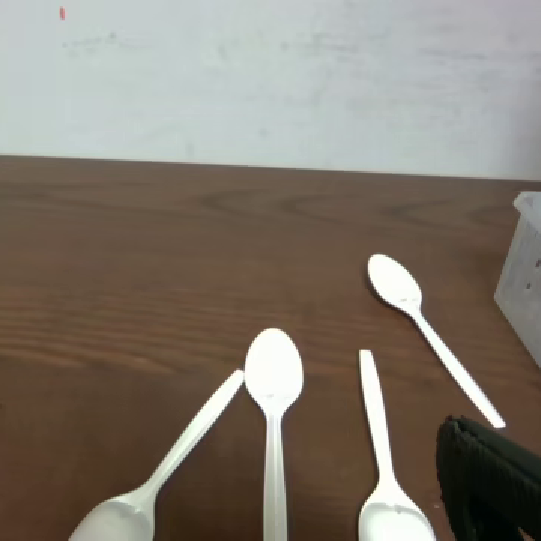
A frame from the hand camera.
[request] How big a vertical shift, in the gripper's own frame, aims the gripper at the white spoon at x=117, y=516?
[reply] 139 mm down
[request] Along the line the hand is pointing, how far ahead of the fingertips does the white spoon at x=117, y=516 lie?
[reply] 89 mm
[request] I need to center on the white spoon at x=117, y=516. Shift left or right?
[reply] left
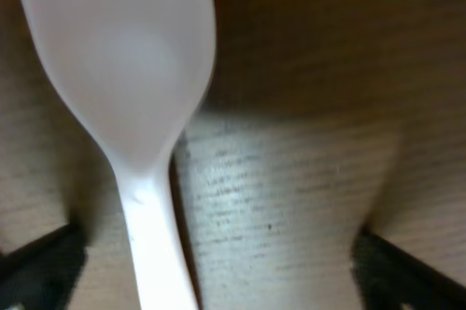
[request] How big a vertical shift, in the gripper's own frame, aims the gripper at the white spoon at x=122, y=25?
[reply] 67 mm up
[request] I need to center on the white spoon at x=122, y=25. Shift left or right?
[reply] left
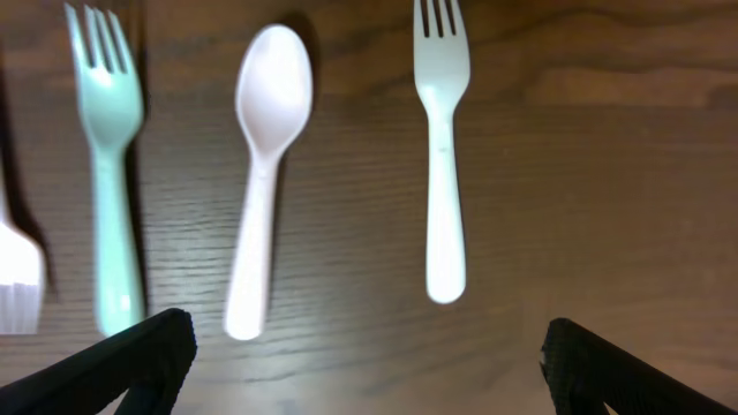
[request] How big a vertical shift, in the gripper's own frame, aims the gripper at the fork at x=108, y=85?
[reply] 51 mm up
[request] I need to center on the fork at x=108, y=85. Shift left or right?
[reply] left
